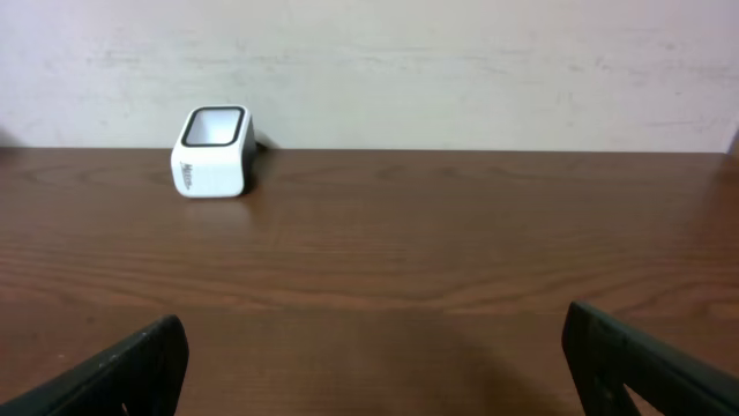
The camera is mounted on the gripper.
- how far left-right is the small white box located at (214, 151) relative to the hand
Roughly is fine. Tell me briefly.
- Probably 19cm to the left.
- how far till the fingertips are even with the small white box
Roughly is fine. Tell me briefly.
- 37cm ahead.
